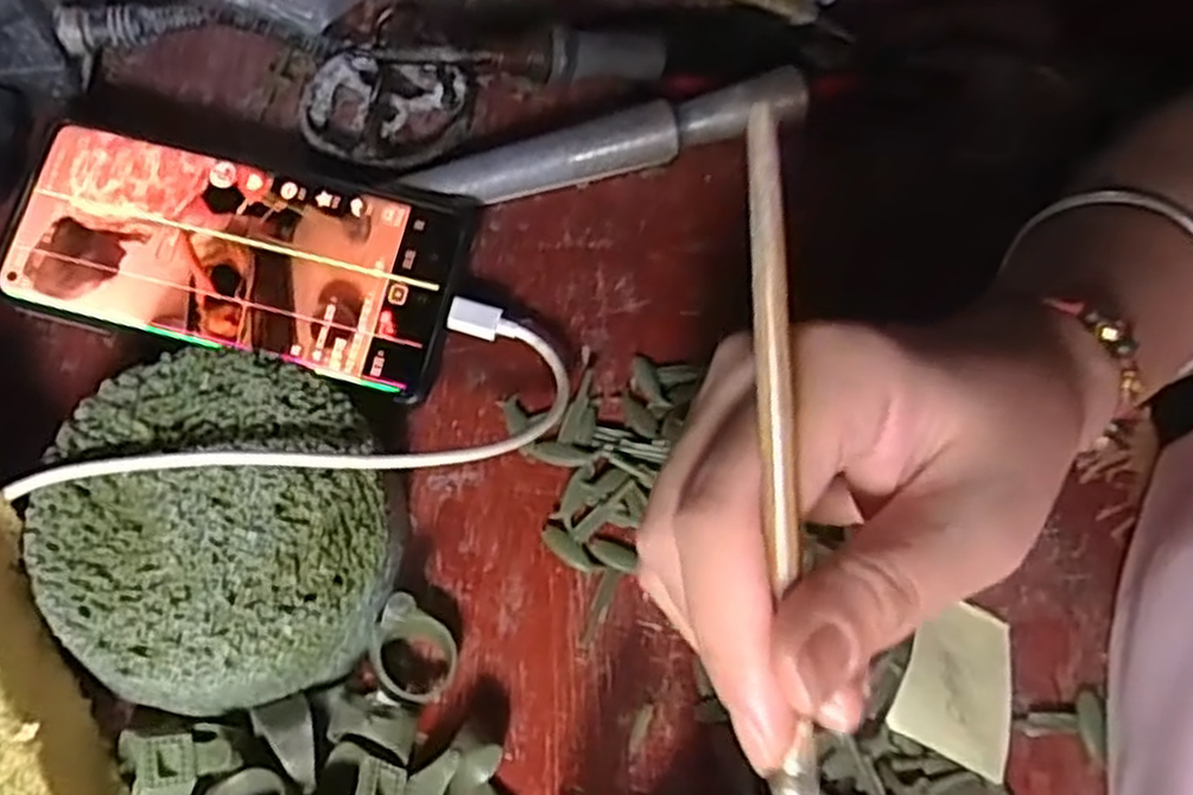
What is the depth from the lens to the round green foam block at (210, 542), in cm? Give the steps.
Edge pixels: (21, 532), (397, 532)
Actual span across the view ≈ 11.5 cm
Span in the image = 397 − 21 = 376 px
Focal length ≈ 890 px
Depth = focal length × actual span / span in the image = 890 × 11.5 / 376 = 27.2 cm
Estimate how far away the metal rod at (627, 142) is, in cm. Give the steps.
Edge pixels: (403, 184), (804, 76)
Actual span across the view ≈ 16.5 cm
Span in the image = √((804 − 403)² + (184 − 76)²) = 415 px
Depth = focal length × actual span / span in the image = 890 × 16.5 / 415 = 35.4 cm
